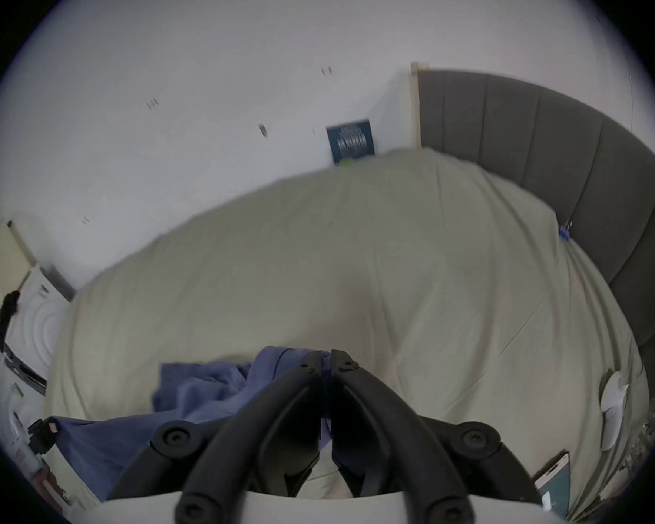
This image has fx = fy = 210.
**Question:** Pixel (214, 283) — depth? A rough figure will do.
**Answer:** 40 centimeters, roughly.

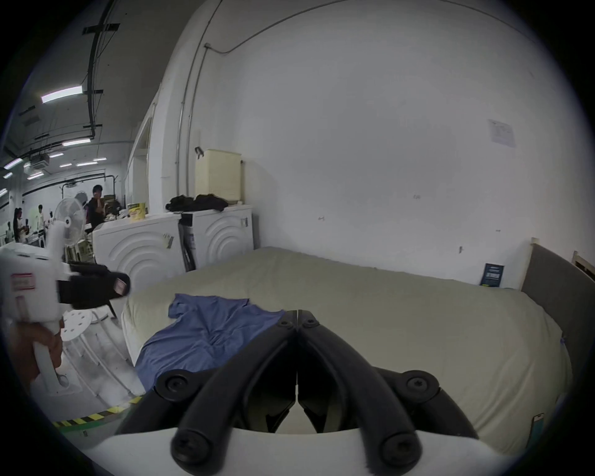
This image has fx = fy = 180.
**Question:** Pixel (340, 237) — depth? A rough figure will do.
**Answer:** 122 centimeters, roughly.

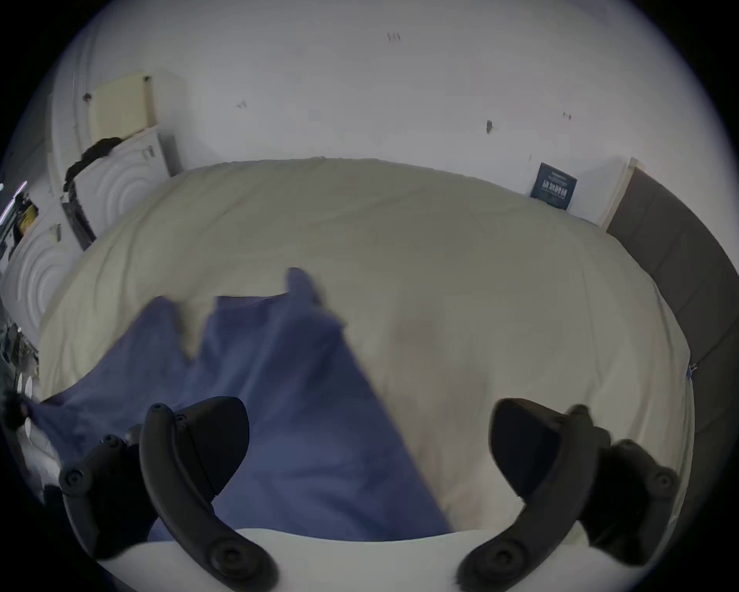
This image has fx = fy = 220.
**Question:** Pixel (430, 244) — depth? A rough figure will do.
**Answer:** 31 centimeters, roughly.

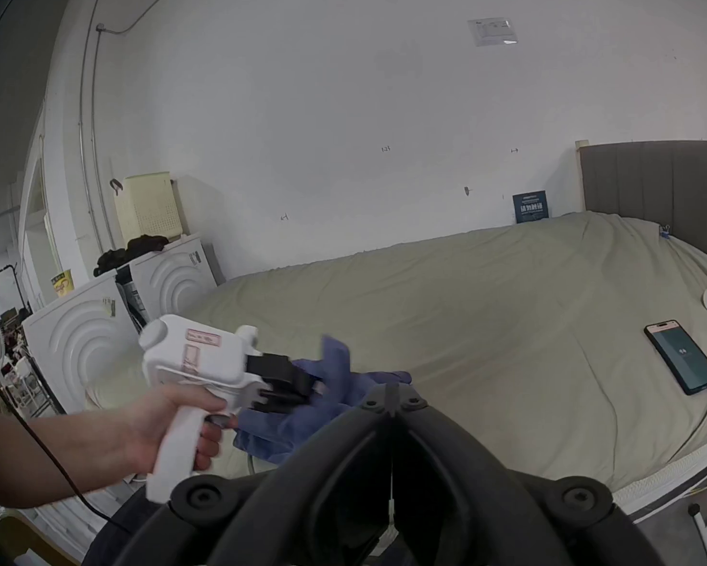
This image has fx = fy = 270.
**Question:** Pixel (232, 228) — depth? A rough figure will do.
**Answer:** 164 centimeters, roughly.

